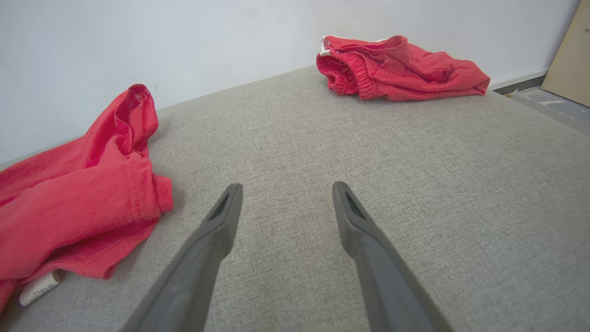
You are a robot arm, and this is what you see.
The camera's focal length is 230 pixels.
What's the depth of the garment near (386, 68) in this frame (m)?
Answer:
0.235 m.
Estimate the actual length of the garment near (386, 68). In m, please.
Answer:
Probably 0.184 m.
